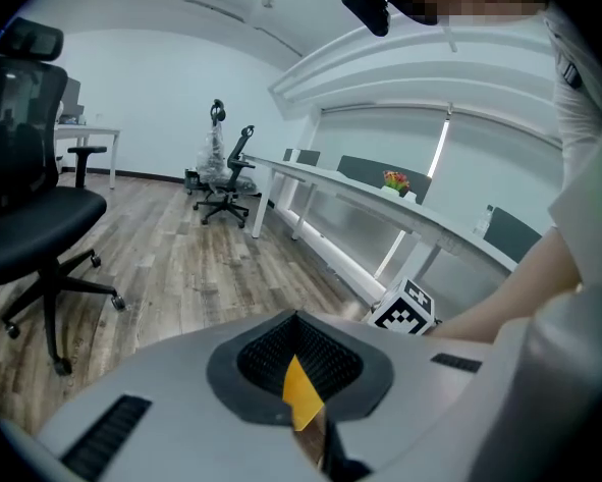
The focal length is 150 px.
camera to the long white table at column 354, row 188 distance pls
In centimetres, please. 56.2 centimetres
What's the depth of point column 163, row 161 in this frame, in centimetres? 177.9 centimetres
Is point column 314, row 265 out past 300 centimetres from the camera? Nope
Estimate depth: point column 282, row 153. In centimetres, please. 269.8 centimetres
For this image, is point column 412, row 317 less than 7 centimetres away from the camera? Nope
